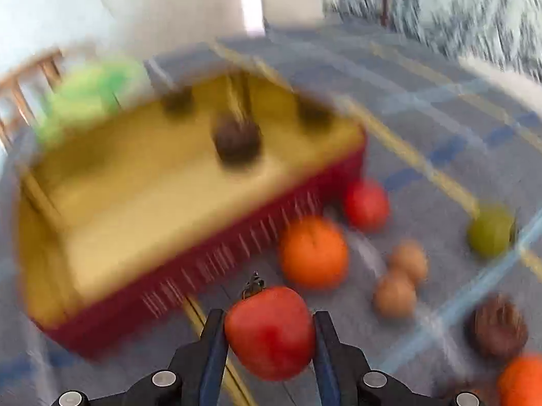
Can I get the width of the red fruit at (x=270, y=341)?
2.9cm
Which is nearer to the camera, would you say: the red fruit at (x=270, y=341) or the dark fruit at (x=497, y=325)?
The red fruit
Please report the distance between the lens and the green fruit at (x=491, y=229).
16.4cm
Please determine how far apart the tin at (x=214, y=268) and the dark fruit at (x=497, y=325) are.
16.2cm
